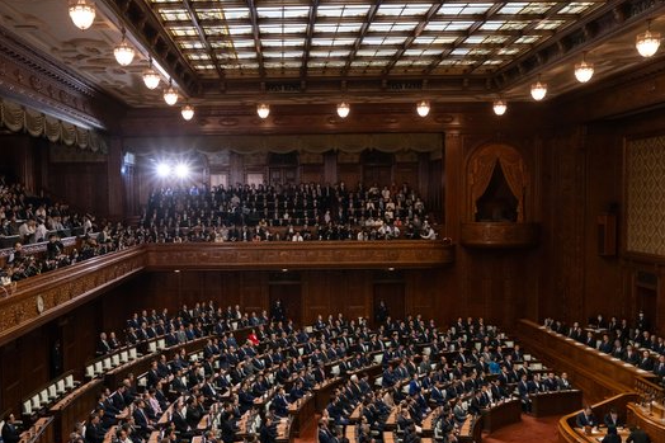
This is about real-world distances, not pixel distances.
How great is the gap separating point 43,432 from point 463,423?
24.2ft

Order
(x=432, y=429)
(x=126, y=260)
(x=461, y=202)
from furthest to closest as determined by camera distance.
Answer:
(x=461, y=202)
(x=126, y=260)
(x=432, y=429)

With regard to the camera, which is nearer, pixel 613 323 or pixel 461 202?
pixel 613 323

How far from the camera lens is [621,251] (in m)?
16.9

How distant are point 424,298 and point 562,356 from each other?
502 cm

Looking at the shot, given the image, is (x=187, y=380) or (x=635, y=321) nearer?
(x=187, y=380)

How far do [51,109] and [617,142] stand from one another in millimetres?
14973

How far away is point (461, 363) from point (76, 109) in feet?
37.6

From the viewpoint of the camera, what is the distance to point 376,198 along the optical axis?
20.7 metres

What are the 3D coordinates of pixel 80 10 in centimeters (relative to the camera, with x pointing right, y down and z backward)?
(-273, -228, -633)

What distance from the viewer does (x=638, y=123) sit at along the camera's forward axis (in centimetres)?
1609

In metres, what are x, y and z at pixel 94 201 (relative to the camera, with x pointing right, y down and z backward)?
(-7.96, -0.68, -19.75)

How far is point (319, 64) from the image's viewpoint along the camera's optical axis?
15.3 m

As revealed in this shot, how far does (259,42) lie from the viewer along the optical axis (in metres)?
13.0

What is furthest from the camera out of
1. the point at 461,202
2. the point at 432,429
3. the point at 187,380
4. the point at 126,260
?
the point at 461,202

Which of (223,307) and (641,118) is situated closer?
(641,118)

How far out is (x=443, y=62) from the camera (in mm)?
15573

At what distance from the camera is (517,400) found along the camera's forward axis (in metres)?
13.1

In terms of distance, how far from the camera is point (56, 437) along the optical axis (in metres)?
10.7

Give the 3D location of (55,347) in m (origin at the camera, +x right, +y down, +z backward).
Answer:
(-6.52, 2.95, -13.98)

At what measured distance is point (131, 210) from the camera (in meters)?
20.3

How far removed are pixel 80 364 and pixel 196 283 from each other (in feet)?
15.3

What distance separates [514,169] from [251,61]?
30.4 ft
